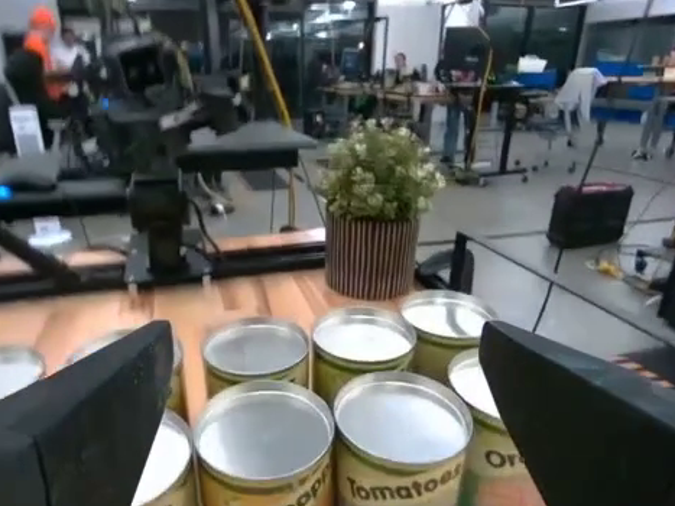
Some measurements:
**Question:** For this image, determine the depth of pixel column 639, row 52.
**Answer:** 181.6 inches or so.

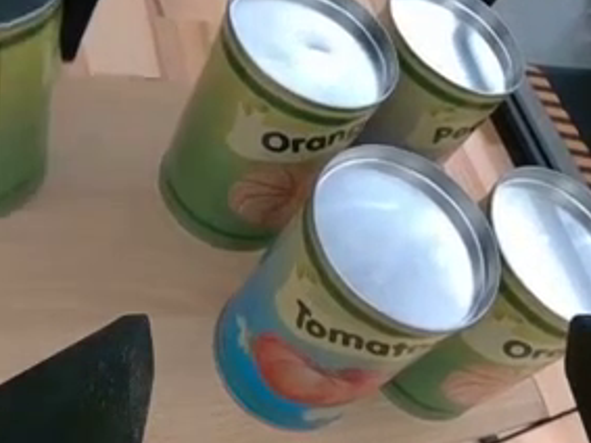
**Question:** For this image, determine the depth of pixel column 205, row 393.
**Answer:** 10.2 inches or so.

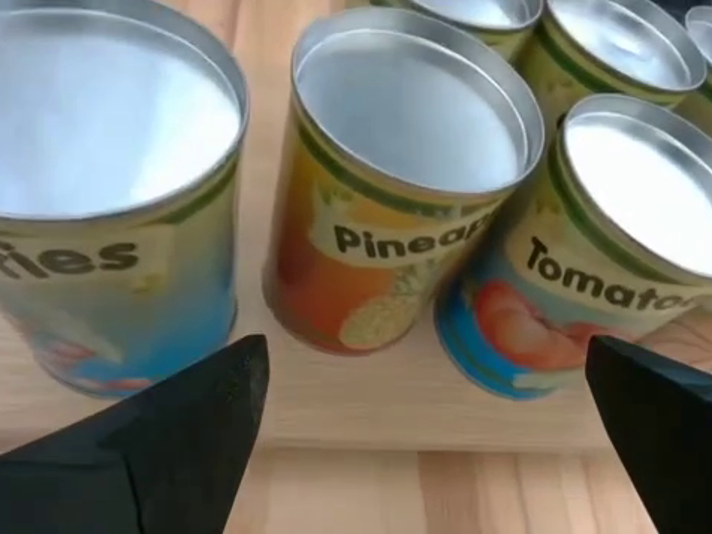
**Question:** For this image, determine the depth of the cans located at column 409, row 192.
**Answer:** 4.1 inches or so.

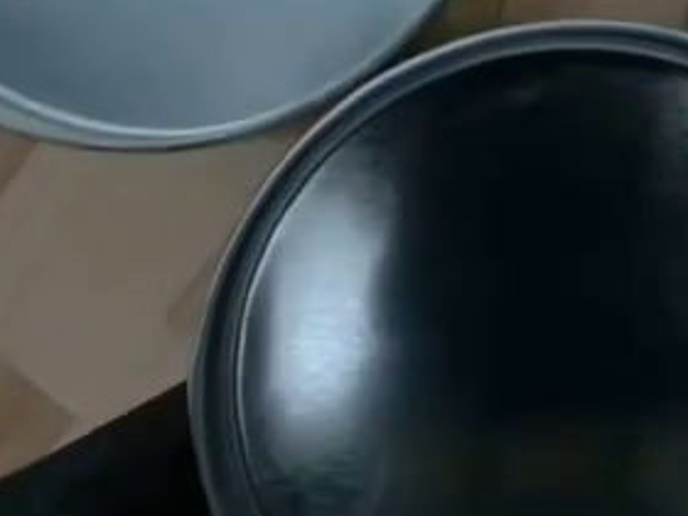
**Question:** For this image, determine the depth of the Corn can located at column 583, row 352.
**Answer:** 2.7 inches or so.

